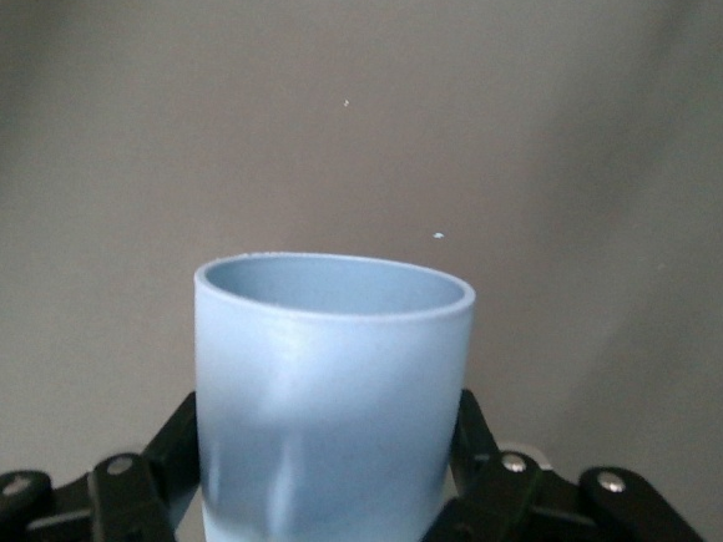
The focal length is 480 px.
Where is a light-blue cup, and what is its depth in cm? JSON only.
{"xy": [330, 355], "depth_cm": 10.3}
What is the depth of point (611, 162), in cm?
46.5
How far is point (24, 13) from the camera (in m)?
0.489
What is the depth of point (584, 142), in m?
0.464
